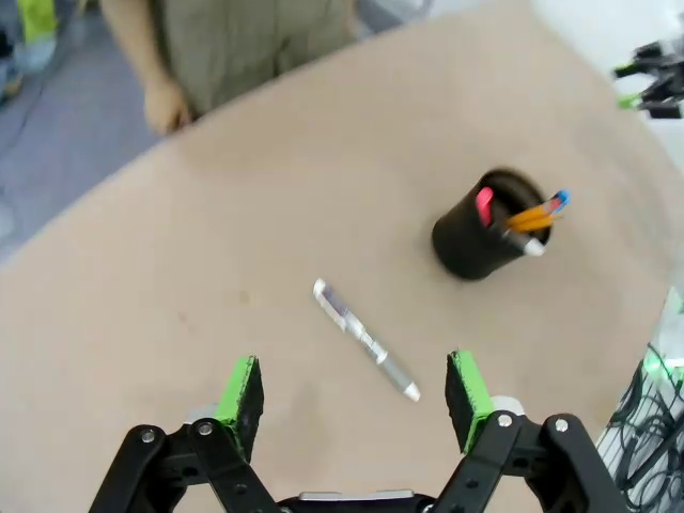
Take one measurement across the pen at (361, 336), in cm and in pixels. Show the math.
True size ~ 14.1 cm
Endpoints: (315, 284), (416, 400)
Apparent size = sqrt((416 - 315)**2 + (400 - 284)**2) = 154 px
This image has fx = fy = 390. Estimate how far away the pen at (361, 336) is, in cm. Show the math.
Distance = focal length * true size / apparent size = 390 * 14.1 / 154 = 35.7 cm
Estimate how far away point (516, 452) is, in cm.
8.8
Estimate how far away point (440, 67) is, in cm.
48.7
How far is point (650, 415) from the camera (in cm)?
54.8
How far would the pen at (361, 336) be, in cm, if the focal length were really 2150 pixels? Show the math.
Distance = focal length * true size / apparent size = 2150 * 14.1 / 154 = 196.9 cm
